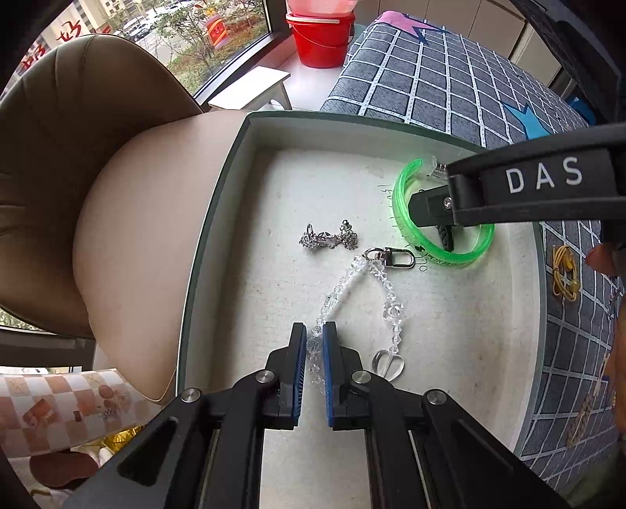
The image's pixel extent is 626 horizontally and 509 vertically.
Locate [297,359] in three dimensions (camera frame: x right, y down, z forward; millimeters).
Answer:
(-7, 36, 89)

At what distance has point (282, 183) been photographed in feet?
0.511

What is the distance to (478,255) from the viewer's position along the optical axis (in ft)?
0.419

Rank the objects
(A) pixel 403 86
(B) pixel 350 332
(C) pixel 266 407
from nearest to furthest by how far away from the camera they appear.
(C) pixel 266 407 → (B) pixel 350 332 → (A) pixel 403 86

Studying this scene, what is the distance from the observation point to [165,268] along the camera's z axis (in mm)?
273

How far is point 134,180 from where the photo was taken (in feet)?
1.042

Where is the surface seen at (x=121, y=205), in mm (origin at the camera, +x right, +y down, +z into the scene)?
(-337, -107, 308)

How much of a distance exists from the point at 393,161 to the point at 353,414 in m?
0.159

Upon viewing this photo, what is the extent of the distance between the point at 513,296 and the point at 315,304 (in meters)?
0.146

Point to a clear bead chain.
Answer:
[339,289]

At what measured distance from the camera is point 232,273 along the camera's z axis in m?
0.142

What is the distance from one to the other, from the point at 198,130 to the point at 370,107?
0.312 m

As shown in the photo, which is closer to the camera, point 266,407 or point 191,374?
point 266,407

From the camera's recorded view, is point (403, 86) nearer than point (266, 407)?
No

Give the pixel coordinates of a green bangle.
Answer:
[406, 219]

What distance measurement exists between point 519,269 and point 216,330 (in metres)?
0.211

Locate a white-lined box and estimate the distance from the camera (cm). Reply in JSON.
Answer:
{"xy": [219, 204], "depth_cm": 12.4}

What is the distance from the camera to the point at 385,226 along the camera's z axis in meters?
0.145

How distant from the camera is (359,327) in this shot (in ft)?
0.432

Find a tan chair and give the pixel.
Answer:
(97, 163)

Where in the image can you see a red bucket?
[324, 36]

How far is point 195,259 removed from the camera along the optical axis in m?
0.112
